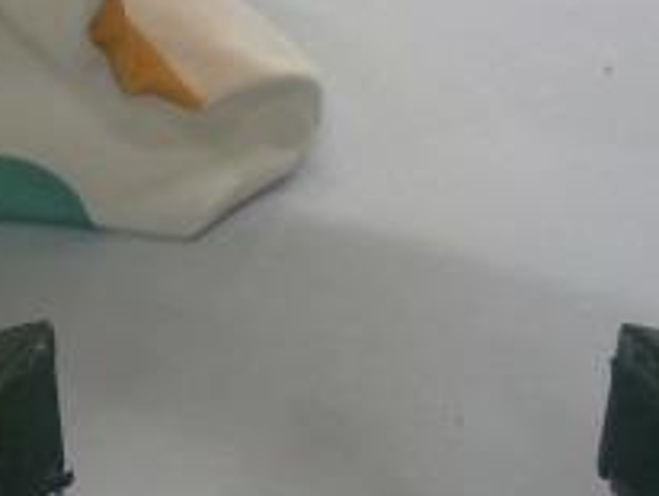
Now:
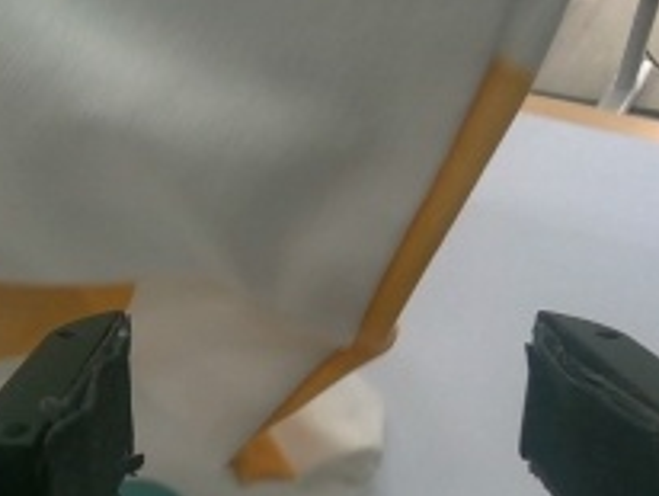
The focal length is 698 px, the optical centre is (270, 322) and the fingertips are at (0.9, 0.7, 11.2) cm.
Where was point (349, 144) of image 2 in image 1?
out of view
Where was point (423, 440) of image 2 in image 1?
[372, 107]
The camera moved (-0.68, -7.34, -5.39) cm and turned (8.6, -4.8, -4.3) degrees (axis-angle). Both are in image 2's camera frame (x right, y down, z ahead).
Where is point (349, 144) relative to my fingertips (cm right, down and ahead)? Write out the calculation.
In image 1: out of view, so can't triangulate
Estimated depth: about 12.5 cm
Right of the camera = (x - centre x) * depth / focal length = (349 - 270) * 12.5 / 698 = 1.4 cm
Down from the camera = (y - centre y) * depth / focal length = (144 - 322) * 12.5 / 698 = -3.2 cm
From the fingertips = (right, down, depth) - fingertips = (1.4, -3.2, 12.5) - (0.9, 0.7, 11.2) = (0.5, -3.9, 1.3) cm
Between the fingers? no
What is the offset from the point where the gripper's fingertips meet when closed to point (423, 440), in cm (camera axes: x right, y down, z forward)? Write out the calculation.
In image 1: (372, 107)
Lens distortion: small
Corrected for the turn = (372, 107) rotated by (-8.6, 4.8, 4.3) degrees = (440, 225)
Disparity in y = 225 - 440 = -215 px
Pixels from centre = 225 - 322 = -97 px
Depth = (focal length * move down - pixels from centre * move ahead) / disparity = (698 * (-7.34) - (-97) * (-5.39)) / (-215) = (-5123.32 - 522.83) / (-215) = -5646.15 / (-215) = 26.3 cm
Right of the camera = (x - centre x) * depth / focal length = (423 - 270) * 26.3 / 698 = 5.8 cm
Down from the camera = (y - centre y) * depth / focal length = (440 - 322) * 26.3 / 698 = 4.4 cm
From the fingertips = (right, down, depth) - fingertips = (5.8, 4.4, 26.3) - (0.9, 0.7, 11.2) = (4.9, 3.7, 15.1) cm
Between the fingers? no
